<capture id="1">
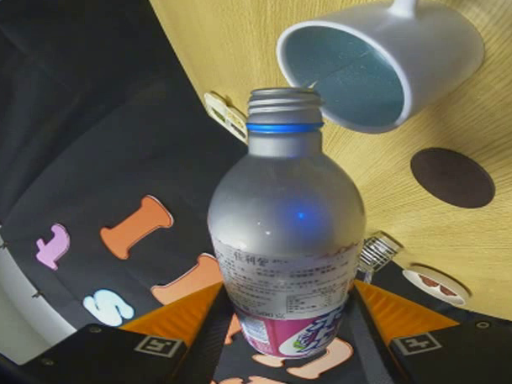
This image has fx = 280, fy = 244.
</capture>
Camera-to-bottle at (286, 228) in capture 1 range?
Its depth is about 8.8 centimetres.
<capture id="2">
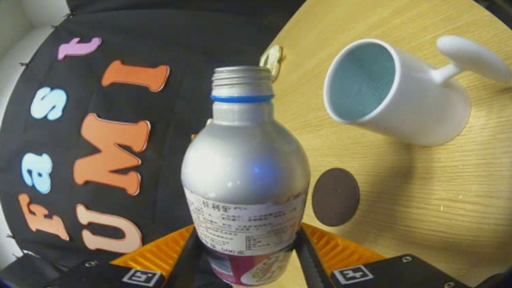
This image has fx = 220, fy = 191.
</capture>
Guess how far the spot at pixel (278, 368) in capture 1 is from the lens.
It's roughly 68.4 centimetres from the lens.
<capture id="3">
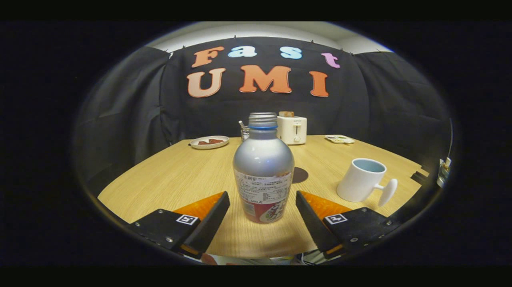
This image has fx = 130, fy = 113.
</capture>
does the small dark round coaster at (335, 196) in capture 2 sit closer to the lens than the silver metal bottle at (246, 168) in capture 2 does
No
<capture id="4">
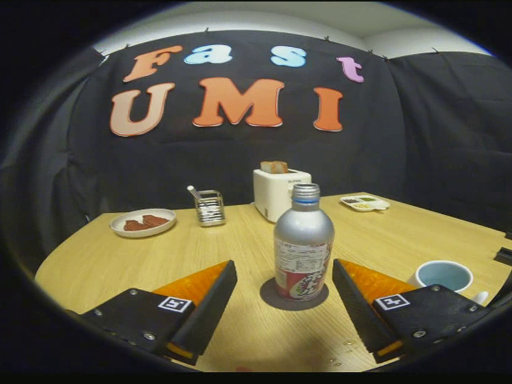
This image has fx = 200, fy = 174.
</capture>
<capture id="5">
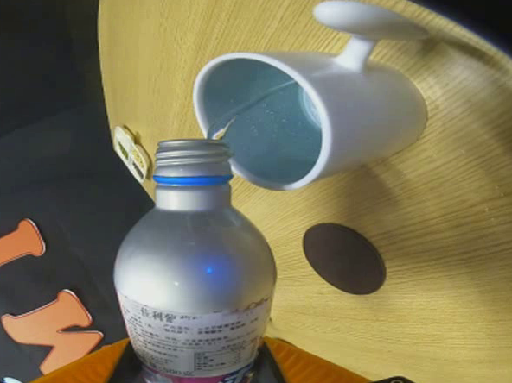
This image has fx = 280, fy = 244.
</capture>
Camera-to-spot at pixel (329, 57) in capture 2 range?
The camera is 28.8 centimetres from the spot at pixel (329, 57) in capture 2.
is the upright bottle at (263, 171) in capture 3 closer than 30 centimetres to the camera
Yes
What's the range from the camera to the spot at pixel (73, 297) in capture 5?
It's 55.3 centimetres away.
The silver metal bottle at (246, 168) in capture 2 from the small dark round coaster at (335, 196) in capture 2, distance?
About 17.4 centimetres.
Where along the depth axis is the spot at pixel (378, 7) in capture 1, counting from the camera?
I'd estimate 7.8 centimetres.
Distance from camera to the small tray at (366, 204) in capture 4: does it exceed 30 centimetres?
Yes
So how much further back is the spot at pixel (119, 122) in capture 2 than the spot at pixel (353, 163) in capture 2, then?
My estimate is 45.0 centimetres.
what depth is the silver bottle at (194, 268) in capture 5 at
Its depth is about 8.3 centimetres.
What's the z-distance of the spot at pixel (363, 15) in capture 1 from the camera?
The camera is 7.6 centimetres from the spot at pixel (363, 15) in capture 1.
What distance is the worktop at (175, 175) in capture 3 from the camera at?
That's 30.8 centimetres.
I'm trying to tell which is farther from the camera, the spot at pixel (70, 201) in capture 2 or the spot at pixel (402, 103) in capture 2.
The spot at pixel (70, 201) in capture 2 is the more distant one.
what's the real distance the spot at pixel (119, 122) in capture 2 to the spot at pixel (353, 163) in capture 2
That's roughly 72.4 centimetres.
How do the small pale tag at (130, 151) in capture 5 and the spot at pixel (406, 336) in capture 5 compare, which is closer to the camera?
The spot at pixel (406, 336) in capture 5 is closer to the camera.
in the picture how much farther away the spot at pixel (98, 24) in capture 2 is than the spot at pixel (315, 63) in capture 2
Roughly 28.7 centimetres.
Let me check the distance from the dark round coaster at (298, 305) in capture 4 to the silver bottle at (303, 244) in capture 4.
Straight line: 11.4 centimetres.
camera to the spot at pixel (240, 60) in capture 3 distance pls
Maybe 63.5 centimetres.
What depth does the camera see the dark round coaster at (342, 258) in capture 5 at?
Its depth is about 21.8 centimetres.
